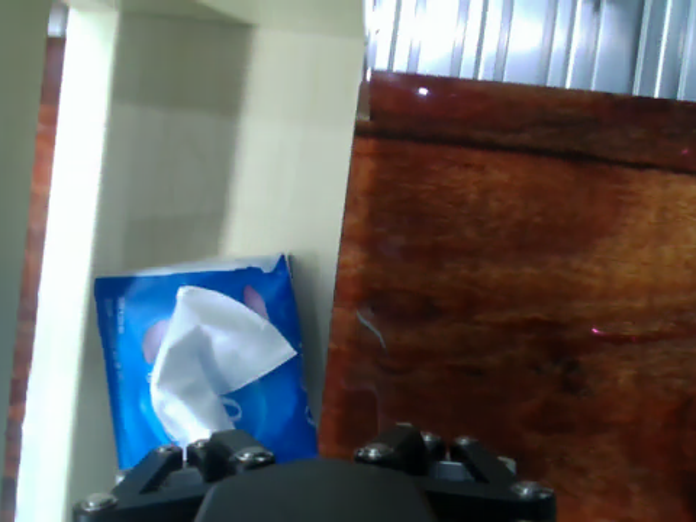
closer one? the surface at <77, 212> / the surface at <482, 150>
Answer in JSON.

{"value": "surface at <77, 212>"}

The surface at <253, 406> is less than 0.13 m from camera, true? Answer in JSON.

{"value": false}

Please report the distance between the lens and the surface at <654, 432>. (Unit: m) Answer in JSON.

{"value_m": 0.605}

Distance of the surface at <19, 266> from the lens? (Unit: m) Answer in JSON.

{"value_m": 0.317}

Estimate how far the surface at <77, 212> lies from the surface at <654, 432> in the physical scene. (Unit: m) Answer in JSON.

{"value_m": 0.524}

